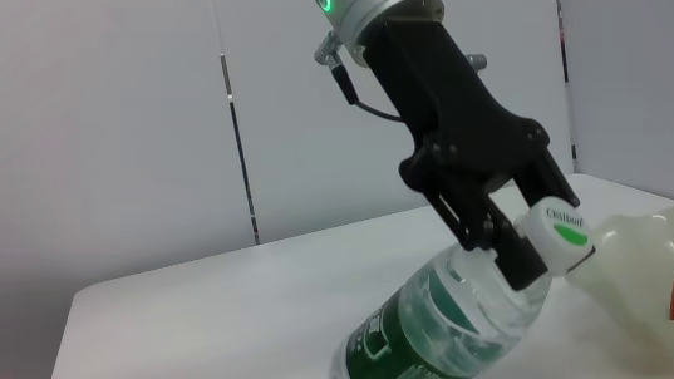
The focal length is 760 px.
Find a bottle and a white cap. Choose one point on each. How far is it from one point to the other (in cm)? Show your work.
Bottle: pixel (456, 318), depth ≈ 36.3 cm
White cap: pixel (554, 226), depth ≈ 35.5 cm
Difference in the image plane ≈ 6.4 cm
Depth difference = 36.3 - 35.5 = 0.8 cm
Distance = sqrt(difference in the image plane^2 + depth difference^2) = sqrt(6.4^2 + 0.8^2) = 6.4 cm
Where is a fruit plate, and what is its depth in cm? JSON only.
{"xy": [643, 251], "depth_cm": 55.7}
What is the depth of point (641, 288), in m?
0.54
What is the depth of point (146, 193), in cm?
83.1
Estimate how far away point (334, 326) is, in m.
0.59
